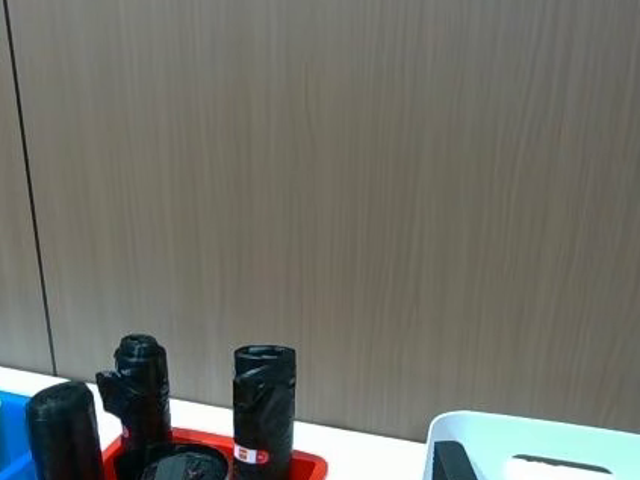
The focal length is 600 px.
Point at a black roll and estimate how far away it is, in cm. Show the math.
Location: (262, 367)
Edge pixels: (235, 452), (290, 454)
Size in pixels = sqrt((290 - 235)**2 + (454 - 452)**2) = 55 px
True size ~ 4.0 cm
Depth = focal length * true size / size in pixels = 600 * 4.0 / 55 = 43.6 cm
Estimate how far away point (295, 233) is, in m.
0.594
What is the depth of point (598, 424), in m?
0.558
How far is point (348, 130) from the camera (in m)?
0.547
